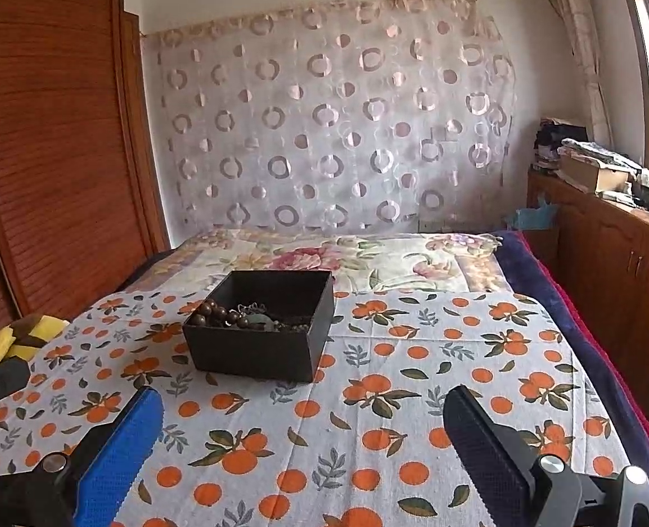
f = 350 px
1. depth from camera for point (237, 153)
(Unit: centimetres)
212.1cm, roughly.
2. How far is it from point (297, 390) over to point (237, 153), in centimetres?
About 207.3cm apart.
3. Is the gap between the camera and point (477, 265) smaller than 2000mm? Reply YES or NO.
YES
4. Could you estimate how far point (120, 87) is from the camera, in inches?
It's about 43.1in away.
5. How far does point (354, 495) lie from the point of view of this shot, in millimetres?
194mm, roughly.
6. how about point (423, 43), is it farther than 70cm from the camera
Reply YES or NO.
YES
